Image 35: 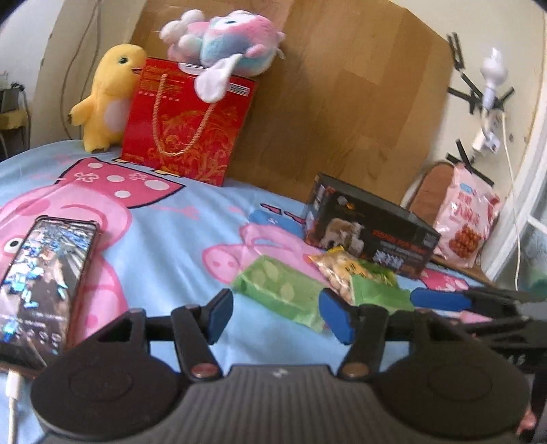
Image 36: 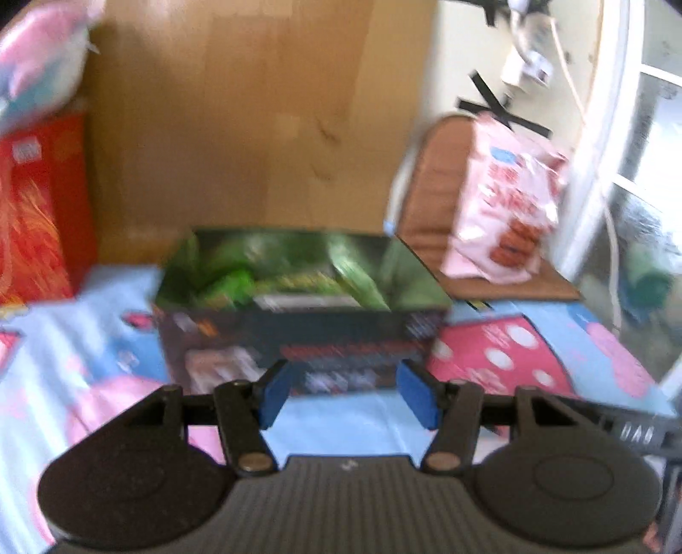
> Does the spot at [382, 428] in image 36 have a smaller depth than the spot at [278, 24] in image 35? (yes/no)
Yes.
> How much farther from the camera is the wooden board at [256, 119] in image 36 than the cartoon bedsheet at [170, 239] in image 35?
0.075 m.
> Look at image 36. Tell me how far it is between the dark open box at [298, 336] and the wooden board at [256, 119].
0.268 m.
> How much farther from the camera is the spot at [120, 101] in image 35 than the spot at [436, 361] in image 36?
0.059 m.
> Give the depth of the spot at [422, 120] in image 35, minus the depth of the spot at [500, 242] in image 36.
0.067 m.
